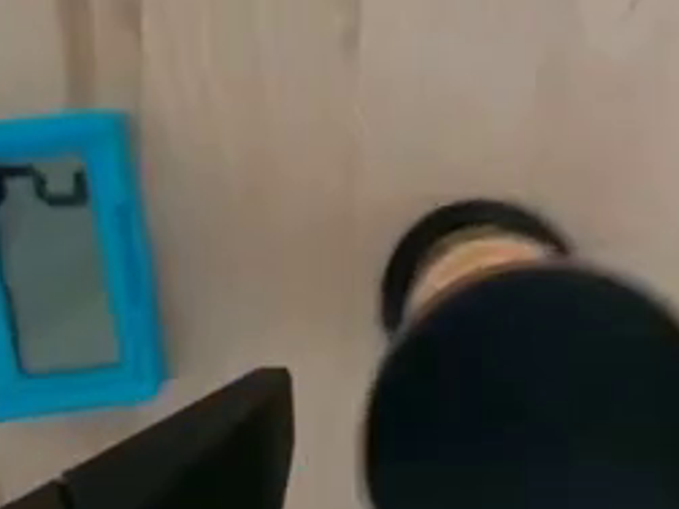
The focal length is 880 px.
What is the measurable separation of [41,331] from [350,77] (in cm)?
8.4

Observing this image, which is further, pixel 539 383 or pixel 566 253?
pixel 566 253

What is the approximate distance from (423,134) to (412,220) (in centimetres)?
1.9

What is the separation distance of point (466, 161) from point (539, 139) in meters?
0.02

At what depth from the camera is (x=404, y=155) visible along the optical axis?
0.639 feet

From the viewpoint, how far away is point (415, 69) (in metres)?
0.19

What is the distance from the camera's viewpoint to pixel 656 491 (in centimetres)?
9.7

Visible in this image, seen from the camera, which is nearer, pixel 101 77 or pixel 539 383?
pixel 539 383

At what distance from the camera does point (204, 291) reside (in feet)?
0.67

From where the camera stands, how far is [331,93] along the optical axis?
0.637 feet

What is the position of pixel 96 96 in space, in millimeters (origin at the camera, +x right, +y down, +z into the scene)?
(-51, -34, 199)

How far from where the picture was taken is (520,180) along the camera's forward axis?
0.19 metres

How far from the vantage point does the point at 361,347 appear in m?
0.20

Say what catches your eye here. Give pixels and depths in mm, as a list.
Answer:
- black hourglass-shaped cylinder (536, 423): 96 mm
- flat teal rectangle (47, 266): 193 mm

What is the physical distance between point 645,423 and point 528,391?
0.55 inches

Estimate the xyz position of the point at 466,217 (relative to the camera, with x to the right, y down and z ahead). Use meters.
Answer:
(0.029, -0.008, 0.195)

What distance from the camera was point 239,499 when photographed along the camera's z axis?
0.303 feet
